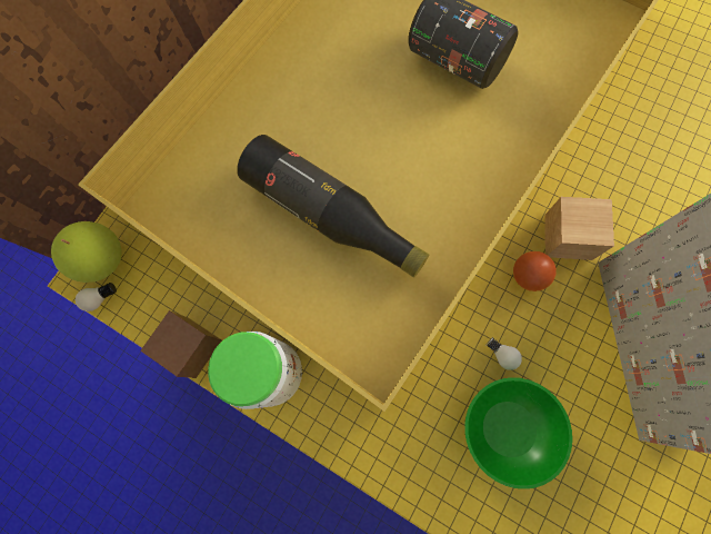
Distance of the block at [579, 228] relative to the can at [462, 39]?
247 mm
Is the bottle at [323, 203] nearer the camera than the point at [334, 126] is?
yes
Note to self: check how much farther the point at [51, 295] is from the camera than the jar at [253, 371].
968 mm
What's the distance from my viewpoint to the can at [462, 39]?
515 mm
Using depth, how far is the jar at [253, 371] from the point at [51, 295]?
1269 mm
